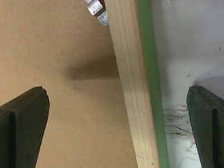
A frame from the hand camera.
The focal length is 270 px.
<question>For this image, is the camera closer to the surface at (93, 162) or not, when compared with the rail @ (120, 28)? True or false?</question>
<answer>False</answer>
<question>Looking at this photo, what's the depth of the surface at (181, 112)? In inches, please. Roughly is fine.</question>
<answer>6 in</answer>
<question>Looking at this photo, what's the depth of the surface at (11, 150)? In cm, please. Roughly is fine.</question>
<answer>11 cm</answer>
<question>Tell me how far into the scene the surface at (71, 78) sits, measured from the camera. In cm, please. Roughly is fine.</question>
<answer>17 cm</answer>
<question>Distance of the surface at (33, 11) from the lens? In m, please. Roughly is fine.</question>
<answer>0.15 m</answer>
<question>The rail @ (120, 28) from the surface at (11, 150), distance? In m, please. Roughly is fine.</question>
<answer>0.07 m</answer>
